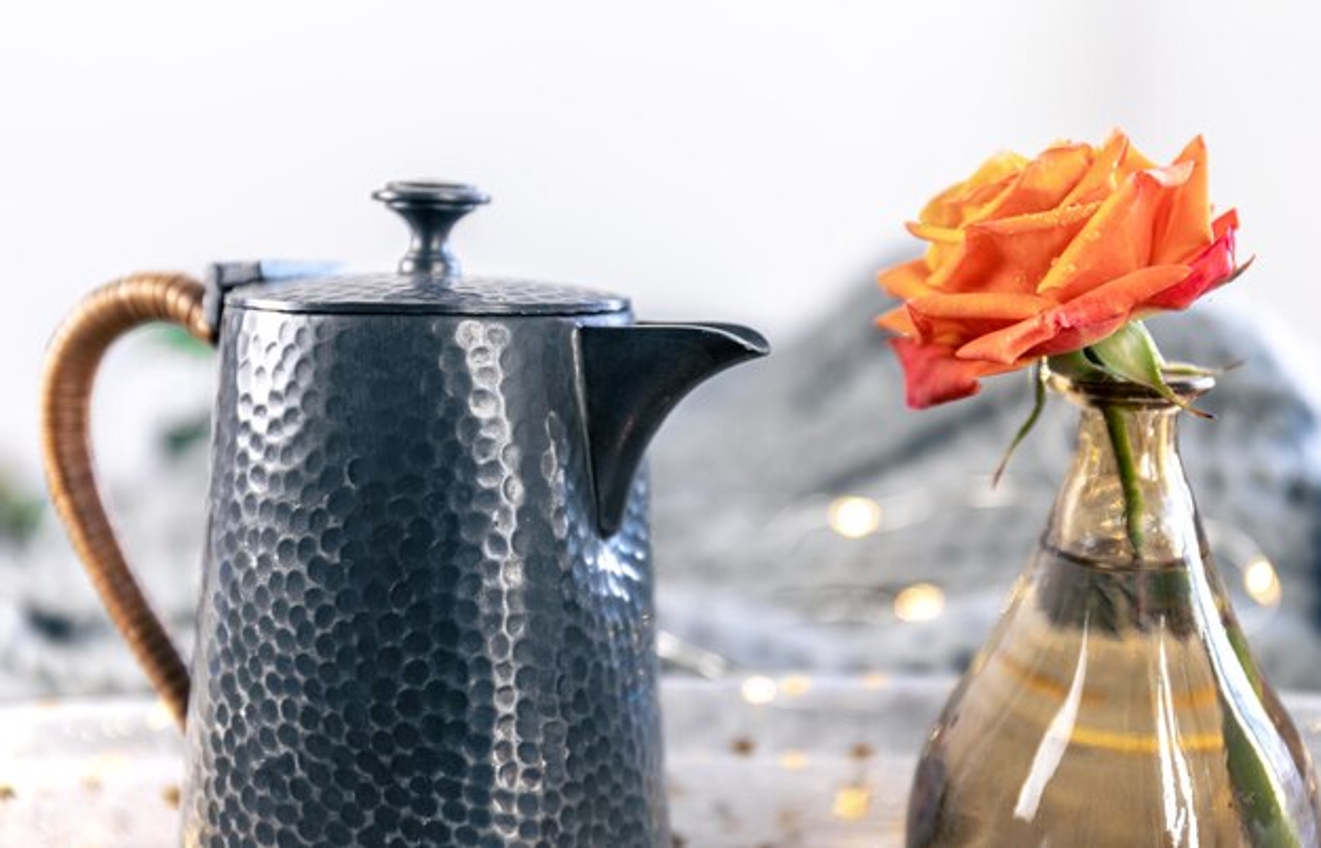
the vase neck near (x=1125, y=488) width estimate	0.03 meters.
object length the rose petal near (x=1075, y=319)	0.05 meters.
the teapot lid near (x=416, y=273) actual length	0.09 meters.
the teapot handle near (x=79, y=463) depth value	0.61 meters.
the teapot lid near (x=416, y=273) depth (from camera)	0.56 meters.
